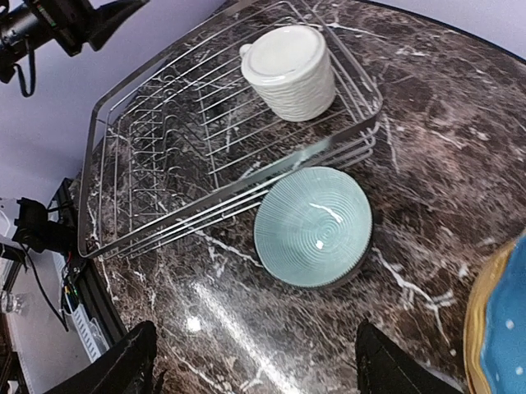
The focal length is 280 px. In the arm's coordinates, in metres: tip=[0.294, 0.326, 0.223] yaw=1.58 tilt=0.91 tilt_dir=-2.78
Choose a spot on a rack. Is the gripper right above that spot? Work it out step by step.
Rack: at (192, 152)
Going straight down, the gripper lands at: (338, 315)
Gap right in the image: about -0.209 m
Gap up in the image: about 0.250 m
Image right, in the arm's axes = (cos(yaw), sin(yaw)) = (cos(1.58), sin(1.58)) = (-0.009, 1.000)
Image up, in the arm's axes = (-sin(yaw), cos(yaw)) = (-1.000, -0.009)
Move = gap right * image right + gap up * image up = -0.209 * (-0.009, 1.000) + 0.250 * (-1.000, -0.009) = (-0.248, -0.211) m
Goal = tip + move = (0.294, 0.326) + (-0.248, -0.211) = (0.046, 0.115) m
Distance to move = sqrt((-0.248)^2 + (-0.211)^2) = 0.326 m
Lined up (within 0.02 m)? 0.326 >= 0.02, so no
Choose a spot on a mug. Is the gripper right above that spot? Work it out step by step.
Mug: at (285, 66)
Going straight down, the gripper lands at: (338, 315)
Gap right in the image: about -0.011 m
Gap up in the image: about 0.245 m
Image right, in the arm's axes = (cos(yaw), sin(yaw)) = (cos(1.58), sin(1.58)) = (-0.009, 1.000)
Image up, in the arm's axes = (-sin(yaw), cos(yaw)) = (-1.000, -0.009)
Move = gap right * image right + gap up * image up = -0.011 * (-0.009, 1.000) + 0.245 * (-1.000, -0.009) = (-0.245, -0.013) m
Goal = tip + move = (0.294, 0.326) + (-0.245, -0.013) = (0.049, 0.313) m
Distance to move = sqrt((-0.245)^2 + (-0.013)^2) = 0.245 m
Lined up (within 0.02 m)? 0.245 >= 0.02, so no
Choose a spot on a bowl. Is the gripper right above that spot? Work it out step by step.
Bowl: at (313, 225)
Going straight down, the gripper lands at: (338, 315)
Gap right in the image: about -0.013 m
Gap up in the image: about 0.091 m
Image right, in the arm's axes = (cos(yaw), sin(yaw)) = (cos(1.58), sin(1.58)) = (-0.009, 1.000)
Image up, in the arm's axes = (-sin(yaw), cos(yaw)) = (-1.000, -0.009)
Move = gap right * image right + gap up * image up = -0.013 * (-0.009, 1.000) + 0.091 * (-1.000, -0.009) = (-0.091, -0.014) m
Goal = tip + move = (0.294, 0.326) + (-0.091, -0.014) = (0.203, 0.312) m
Distance to move = sqrt((-0.091)^2 + (-0.014)^2) = 0.092 m
Lined up (within 0.02 m)? 0.092 >= 0.02, so no
